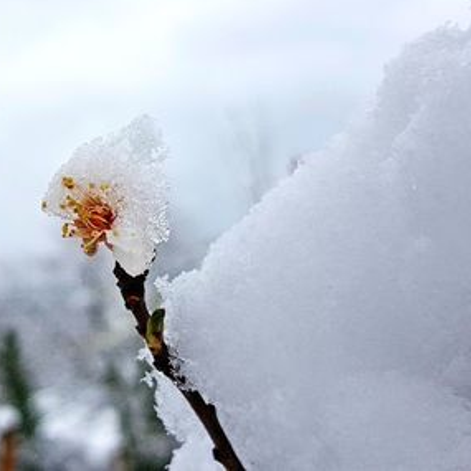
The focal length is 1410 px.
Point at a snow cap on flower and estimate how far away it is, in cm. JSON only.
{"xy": [114, 194], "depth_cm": 24.0}
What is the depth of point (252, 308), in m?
0.246
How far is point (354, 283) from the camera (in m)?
0.241
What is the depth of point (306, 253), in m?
0.245
